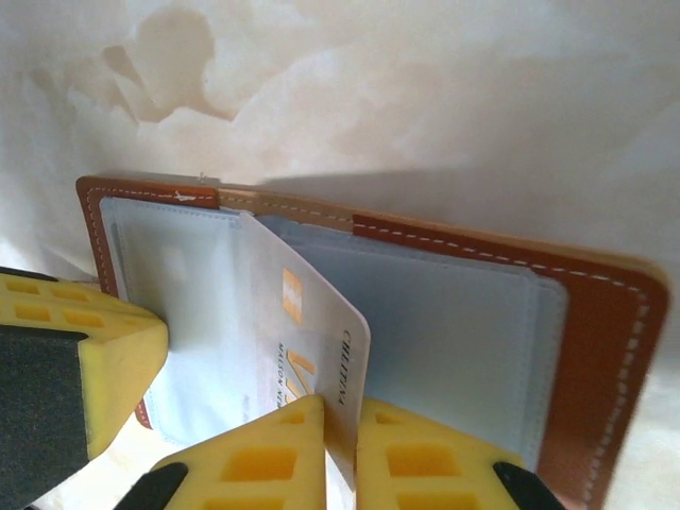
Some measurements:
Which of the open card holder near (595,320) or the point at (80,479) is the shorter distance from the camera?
the open card holder near (595,320)

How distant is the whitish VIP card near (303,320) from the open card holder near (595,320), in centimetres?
6.1 cm

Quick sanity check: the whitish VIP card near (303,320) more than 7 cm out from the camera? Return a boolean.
true

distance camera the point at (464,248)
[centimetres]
8.8 cm

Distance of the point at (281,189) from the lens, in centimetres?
10.7 cm

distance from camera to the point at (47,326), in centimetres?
10.0 cm

